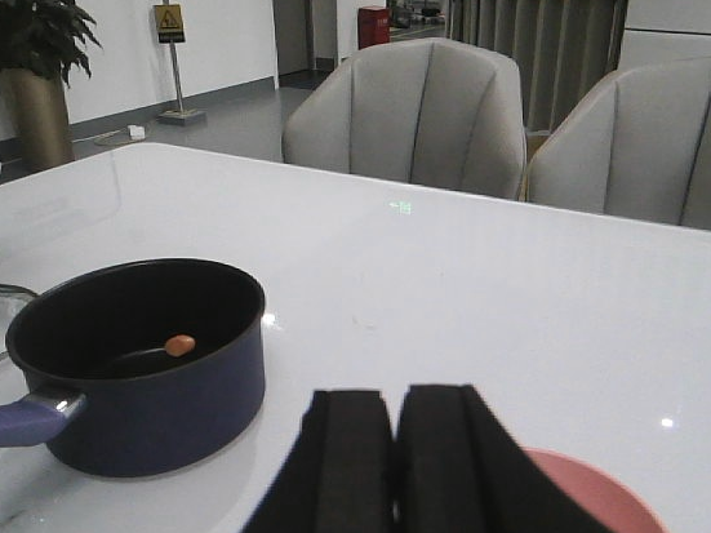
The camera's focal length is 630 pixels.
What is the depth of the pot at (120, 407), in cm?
39.6
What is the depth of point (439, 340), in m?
0.578
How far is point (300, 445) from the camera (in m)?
0.096
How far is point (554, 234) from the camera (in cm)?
80.0
